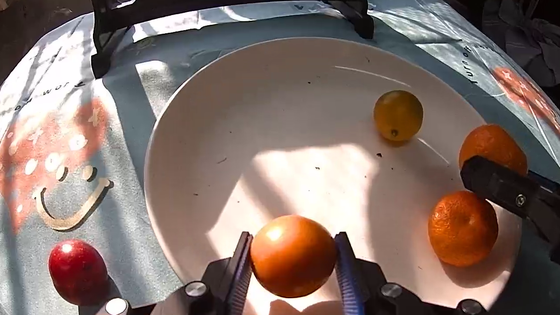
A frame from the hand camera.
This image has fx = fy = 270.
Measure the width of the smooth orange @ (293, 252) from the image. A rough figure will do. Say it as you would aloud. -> thirty-four millimetres
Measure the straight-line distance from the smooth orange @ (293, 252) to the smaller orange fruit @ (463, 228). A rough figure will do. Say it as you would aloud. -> ninety-eight millimetres
